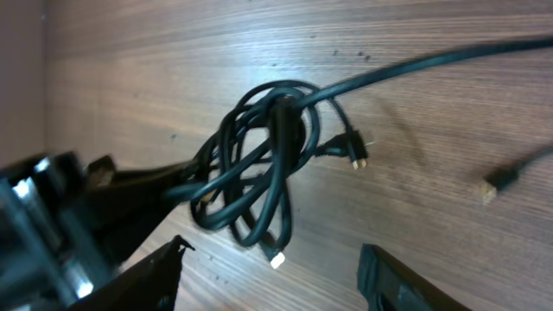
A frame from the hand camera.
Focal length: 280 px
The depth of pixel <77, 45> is 58 centimeters.
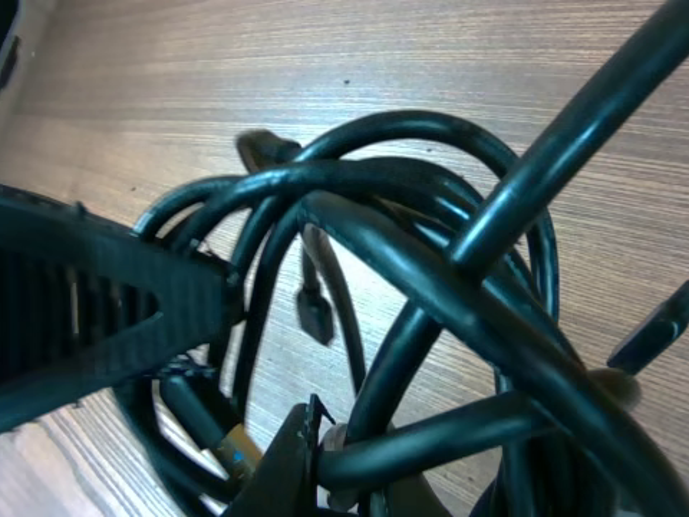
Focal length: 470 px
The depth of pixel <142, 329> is 10 centimeters.
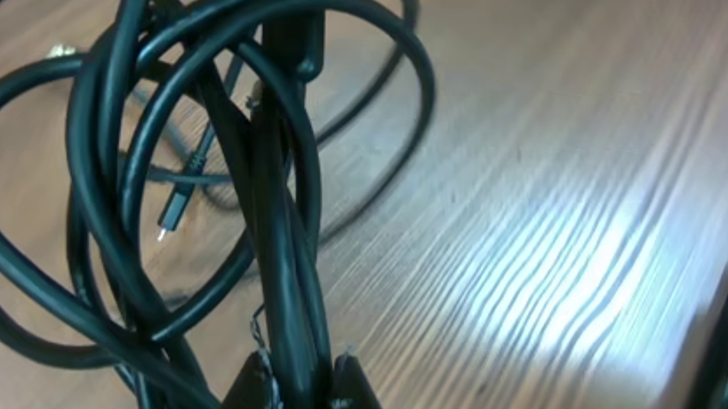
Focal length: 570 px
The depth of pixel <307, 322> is 9 centimeters.
